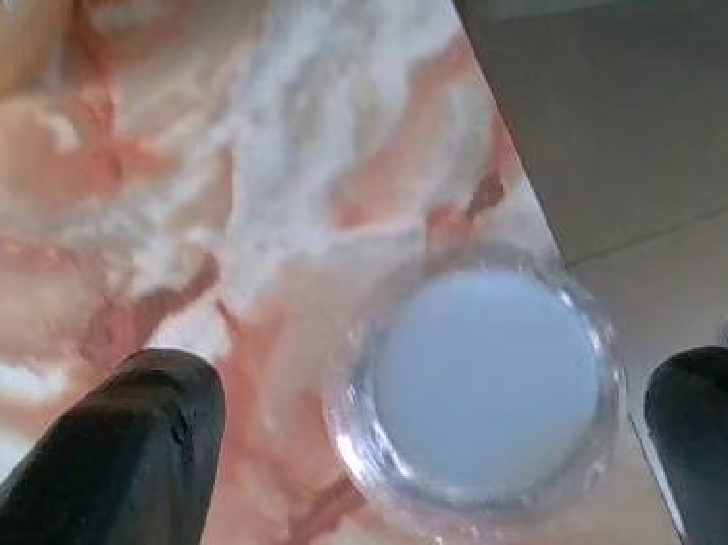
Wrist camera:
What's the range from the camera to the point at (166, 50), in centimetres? 25.6 centimetres
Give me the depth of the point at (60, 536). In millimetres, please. 62 millimetres
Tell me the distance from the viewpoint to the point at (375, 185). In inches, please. 9.3 inches
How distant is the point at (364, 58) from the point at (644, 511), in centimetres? 15.4 centimetres
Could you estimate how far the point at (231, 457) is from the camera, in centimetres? 22.7 centimetres
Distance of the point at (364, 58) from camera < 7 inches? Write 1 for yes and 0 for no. 0
